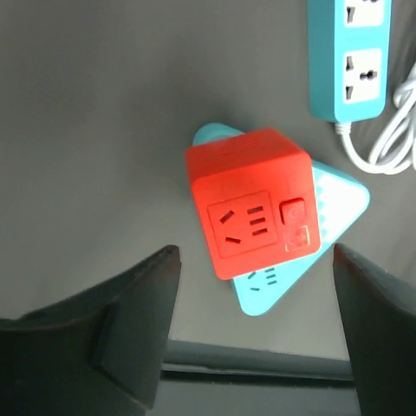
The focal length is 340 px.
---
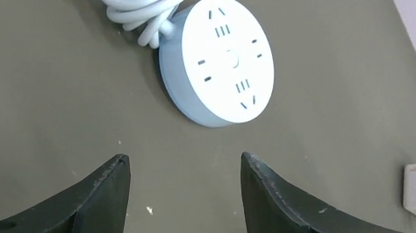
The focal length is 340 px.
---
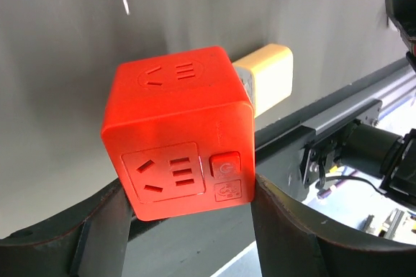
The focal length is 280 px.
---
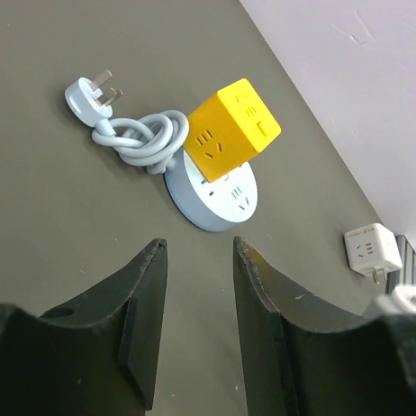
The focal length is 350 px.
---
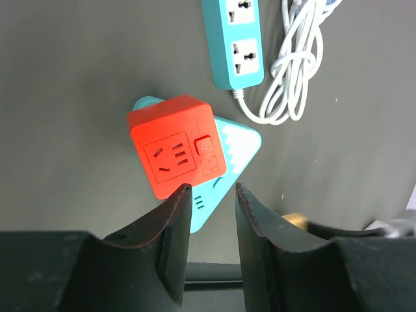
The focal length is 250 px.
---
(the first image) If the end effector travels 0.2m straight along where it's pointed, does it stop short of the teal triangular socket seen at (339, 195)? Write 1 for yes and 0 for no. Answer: 0
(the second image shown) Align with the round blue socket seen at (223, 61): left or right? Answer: Right.
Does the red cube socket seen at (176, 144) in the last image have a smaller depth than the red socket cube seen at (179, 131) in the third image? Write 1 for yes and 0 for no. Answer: 0
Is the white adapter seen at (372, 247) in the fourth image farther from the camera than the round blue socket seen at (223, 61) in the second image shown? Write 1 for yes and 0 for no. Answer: 1
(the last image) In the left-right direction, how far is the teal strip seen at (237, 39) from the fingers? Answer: Right by 0.024m.
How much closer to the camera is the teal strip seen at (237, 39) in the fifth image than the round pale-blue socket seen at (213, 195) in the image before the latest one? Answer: 0.062m.
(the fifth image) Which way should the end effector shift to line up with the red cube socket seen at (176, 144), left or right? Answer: Left.
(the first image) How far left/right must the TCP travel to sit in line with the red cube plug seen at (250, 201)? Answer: Left by 0.002m.
